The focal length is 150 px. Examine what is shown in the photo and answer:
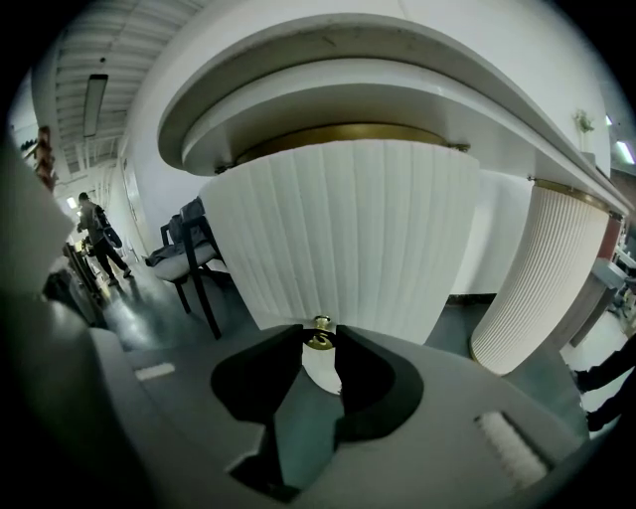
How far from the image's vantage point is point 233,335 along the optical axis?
0.695 metres

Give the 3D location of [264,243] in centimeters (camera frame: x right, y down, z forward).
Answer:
(-3.9, -0.8, 11.2)

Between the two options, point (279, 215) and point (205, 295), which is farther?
point (205, 295)

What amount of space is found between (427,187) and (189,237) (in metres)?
0.746

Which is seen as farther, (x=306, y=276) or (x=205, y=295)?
(x=205, y=295)

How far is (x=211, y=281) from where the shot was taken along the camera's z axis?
116.2 centimetres

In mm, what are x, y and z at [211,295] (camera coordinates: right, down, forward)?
(-809, 324, 1004)

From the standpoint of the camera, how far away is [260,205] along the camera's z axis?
0.102m

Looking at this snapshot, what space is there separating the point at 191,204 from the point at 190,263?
501mm

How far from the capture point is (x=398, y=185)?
8.1 centimetres

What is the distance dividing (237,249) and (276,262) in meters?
0.039

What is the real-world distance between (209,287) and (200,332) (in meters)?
0.471

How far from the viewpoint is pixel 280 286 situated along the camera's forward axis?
124 mm

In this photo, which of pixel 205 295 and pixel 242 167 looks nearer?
pixel 242 167

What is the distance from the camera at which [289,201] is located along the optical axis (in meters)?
0.098

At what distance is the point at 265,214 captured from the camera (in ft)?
0.340

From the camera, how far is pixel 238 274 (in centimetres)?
13.1

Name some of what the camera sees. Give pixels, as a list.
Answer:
- small brass knob (319, 335)
- drawer (338, 239)
- dressing table (397, 60)
